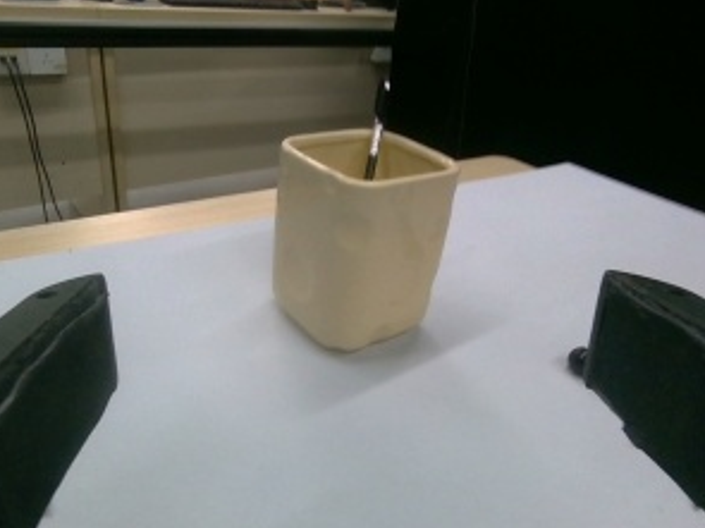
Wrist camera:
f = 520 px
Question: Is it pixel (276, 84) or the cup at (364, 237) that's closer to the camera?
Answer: cup at (364, 237)

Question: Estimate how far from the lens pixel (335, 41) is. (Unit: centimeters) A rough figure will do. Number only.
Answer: 121

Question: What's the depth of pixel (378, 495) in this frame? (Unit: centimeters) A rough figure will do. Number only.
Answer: 23

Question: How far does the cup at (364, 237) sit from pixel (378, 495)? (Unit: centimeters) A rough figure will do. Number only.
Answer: 12

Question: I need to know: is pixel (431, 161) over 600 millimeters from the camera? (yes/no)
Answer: No

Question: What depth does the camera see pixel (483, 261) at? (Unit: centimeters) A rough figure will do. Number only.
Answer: 43

